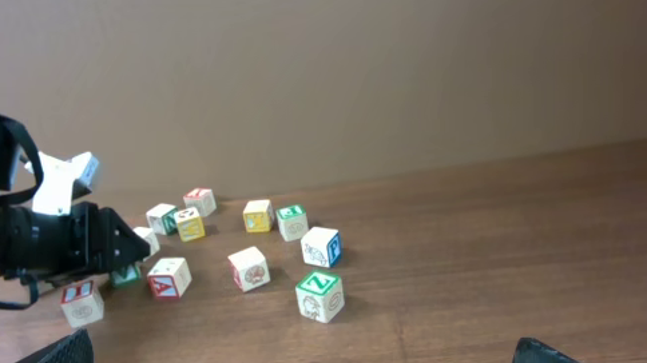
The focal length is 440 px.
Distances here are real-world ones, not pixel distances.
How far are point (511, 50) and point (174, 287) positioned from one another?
505 mm

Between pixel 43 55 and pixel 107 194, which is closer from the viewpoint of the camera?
pixel 43 55

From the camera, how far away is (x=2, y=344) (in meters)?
0.393

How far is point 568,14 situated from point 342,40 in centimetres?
28.6

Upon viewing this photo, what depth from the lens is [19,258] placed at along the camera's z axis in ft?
1.143

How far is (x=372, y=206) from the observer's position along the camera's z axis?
1.837 ft

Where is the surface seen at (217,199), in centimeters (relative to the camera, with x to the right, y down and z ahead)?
(-15.8, 2.7, 63.8)

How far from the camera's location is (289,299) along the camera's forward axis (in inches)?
16.02

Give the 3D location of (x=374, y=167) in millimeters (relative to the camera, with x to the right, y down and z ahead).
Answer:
(73, -20, 633)

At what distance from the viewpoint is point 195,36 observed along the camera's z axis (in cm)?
54.7

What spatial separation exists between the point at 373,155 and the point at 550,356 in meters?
0.548

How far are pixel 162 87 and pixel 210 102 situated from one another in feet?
0.214

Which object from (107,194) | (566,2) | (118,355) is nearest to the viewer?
(118,355)

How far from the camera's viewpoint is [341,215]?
1.797 feet

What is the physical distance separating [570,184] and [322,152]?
316mm

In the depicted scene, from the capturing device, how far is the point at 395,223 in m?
0.513

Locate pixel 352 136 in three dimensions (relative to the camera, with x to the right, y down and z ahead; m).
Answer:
(0.039, -0.062, 0.612)

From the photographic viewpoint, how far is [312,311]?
1.226ft

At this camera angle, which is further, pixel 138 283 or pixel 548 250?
pixel 138 283

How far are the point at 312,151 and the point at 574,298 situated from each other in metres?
0.366

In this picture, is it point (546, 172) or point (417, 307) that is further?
point (546, 172)

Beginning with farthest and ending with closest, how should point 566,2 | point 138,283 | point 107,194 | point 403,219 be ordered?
1. point 107,194
2. point 566,2
3. point 403,219
4. point 138,283

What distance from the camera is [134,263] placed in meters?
0.444
